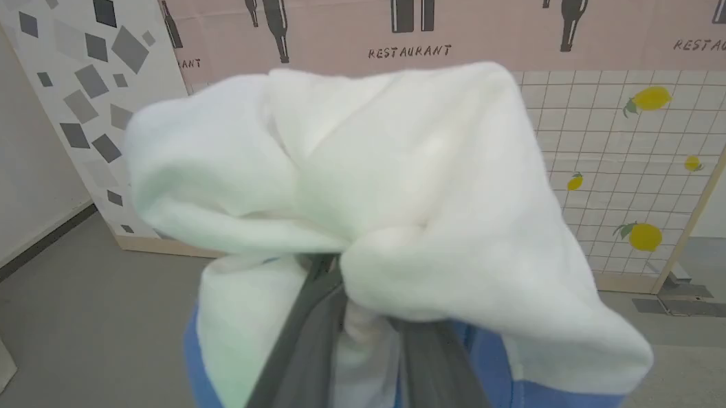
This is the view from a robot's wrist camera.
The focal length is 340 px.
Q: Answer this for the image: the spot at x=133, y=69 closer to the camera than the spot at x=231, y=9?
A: no
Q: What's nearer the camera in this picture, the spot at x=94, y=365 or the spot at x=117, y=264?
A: the spot at x=94, y=365
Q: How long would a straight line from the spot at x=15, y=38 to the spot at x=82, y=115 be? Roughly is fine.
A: 0.24 m
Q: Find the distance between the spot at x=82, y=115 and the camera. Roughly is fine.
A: 0.92 m
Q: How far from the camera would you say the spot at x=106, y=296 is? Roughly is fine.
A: 1.08 m
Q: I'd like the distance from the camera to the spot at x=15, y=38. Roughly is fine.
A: 0.81 m
